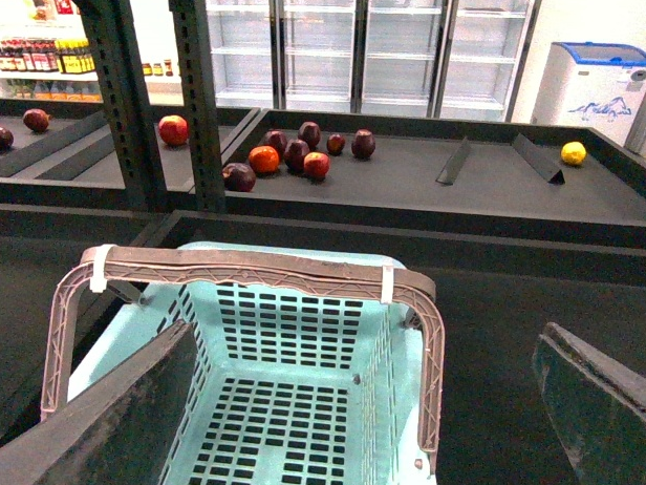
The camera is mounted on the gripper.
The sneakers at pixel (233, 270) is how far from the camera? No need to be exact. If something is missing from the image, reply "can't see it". can't see it
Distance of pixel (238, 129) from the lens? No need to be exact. 140 cm
